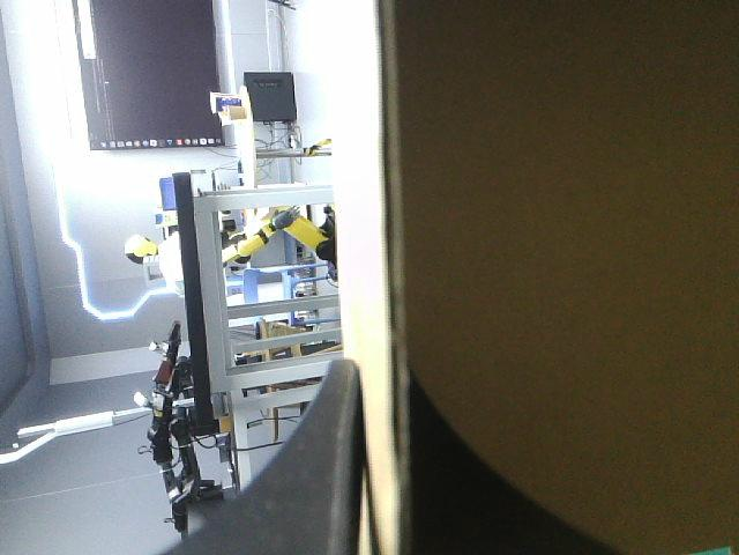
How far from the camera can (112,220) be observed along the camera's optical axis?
4.595 metres

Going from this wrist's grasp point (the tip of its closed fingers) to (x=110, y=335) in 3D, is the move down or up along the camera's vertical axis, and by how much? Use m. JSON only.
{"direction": "down", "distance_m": 0.681}

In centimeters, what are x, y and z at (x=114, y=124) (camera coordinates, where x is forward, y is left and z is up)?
(447.0, 194.0, 97.0)

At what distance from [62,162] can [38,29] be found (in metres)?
0.980

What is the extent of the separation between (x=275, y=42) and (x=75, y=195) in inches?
78.91

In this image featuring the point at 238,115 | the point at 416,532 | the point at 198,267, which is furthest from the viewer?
the point at 238,115

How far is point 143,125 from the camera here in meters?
4.522

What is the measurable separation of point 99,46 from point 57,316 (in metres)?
2.127

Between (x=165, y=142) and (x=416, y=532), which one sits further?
(x=165, y=142)

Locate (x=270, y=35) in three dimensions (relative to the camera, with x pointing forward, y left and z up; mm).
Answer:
(4698, 770, 1750)

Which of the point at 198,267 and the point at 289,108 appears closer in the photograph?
the point at 198,267

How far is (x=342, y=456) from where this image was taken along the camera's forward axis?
0.080 meters

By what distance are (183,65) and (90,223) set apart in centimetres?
145.1

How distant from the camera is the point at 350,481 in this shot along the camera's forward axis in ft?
0.252

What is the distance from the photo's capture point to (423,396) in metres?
0.093

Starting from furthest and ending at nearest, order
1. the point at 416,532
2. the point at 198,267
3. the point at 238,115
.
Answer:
the point at 238,115
the point at 198,267
the point at 416,532

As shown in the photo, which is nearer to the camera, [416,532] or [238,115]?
[416,532]

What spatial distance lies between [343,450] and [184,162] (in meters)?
4.859

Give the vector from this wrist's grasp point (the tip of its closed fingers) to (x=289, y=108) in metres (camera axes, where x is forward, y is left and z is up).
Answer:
(4.462, 0.607, 1.162)

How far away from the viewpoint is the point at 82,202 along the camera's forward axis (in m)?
4.522

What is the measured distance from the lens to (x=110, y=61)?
173.32 inches

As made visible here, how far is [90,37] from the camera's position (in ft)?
14.248

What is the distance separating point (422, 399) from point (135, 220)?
491.6 centimetres

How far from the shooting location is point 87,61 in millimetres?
4362

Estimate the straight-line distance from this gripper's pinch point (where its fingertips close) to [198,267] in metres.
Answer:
1.454

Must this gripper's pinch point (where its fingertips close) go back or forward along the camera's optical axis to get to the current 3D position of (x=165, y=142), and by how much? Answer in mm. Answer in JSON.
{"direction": "forward", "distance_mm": 4459}

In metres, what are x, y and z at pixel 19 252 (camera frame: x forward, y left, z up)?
(4.330, 2.594, -0.027)
